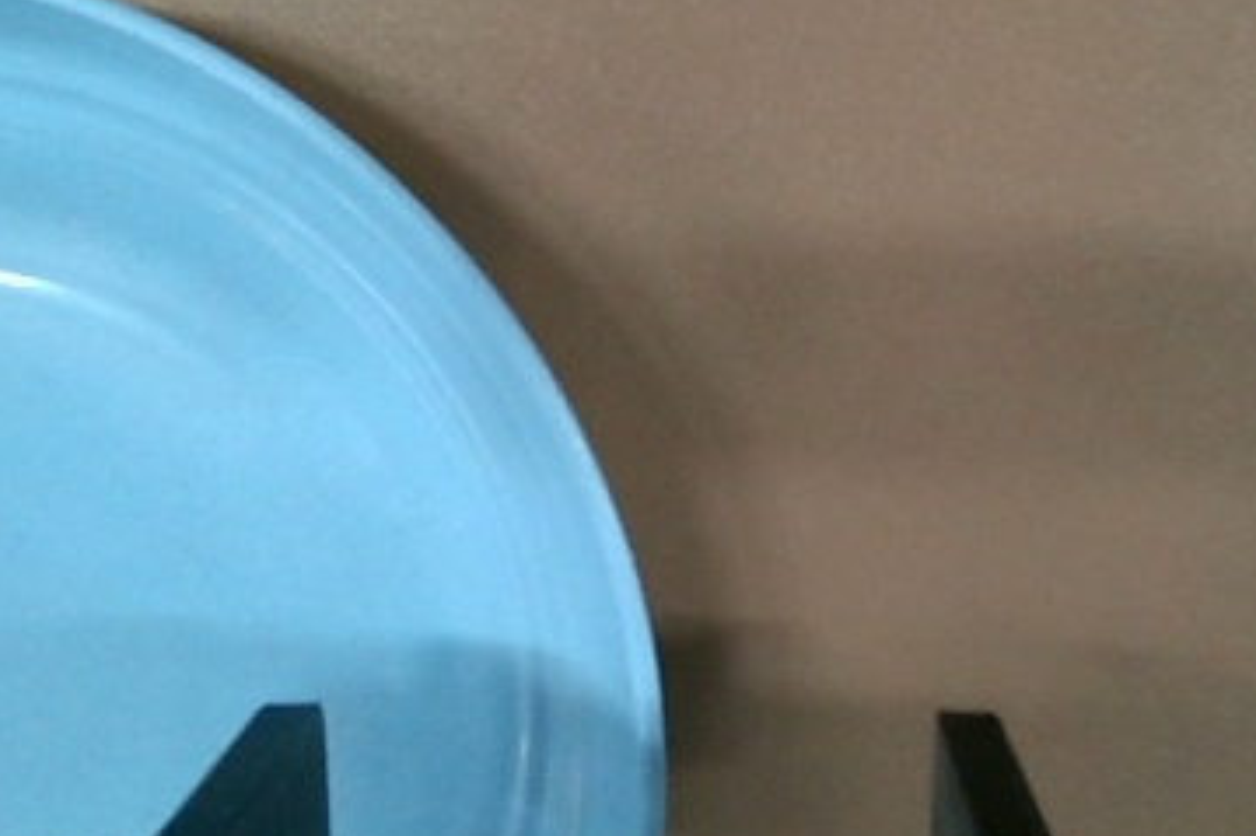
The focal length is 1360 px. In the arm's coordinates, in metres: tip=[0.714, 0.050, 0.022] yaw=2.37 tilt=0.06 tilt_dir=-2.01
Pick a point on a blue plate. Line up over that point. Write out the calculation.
Blue plate: at (64, 418)
Going straight down, the gripper lands at: (641, 761)
Offset right in the picture ≈ -0.075 m
Offset up in the picture ≈ 0.041 m
Picture right, in the arm's axes = (cos(yaw), sin(yaw)) = (cos(2.37), sin(2.37)) = (-0.717, 0.697)
Picture up, in the arm's axes = (-sin(yaw), cos(yaw)) = (-0.697, -0.717)
Move = offset right × picture right + offset up × picture up = -0.075 × (-0.717, 0.697) + 0.041 × (-0.697, -0.717) = (0.025, -0.082) m
New position = tip + move = (0.714, 0.050) + (0.025, -0.082) = (0.739, -0.032) m
Distance to move = √(0.025² + (-0.082)²) = 0.086 m
Already lined up (within 0.02 m)? 0.086 ≥ 0.02, so no
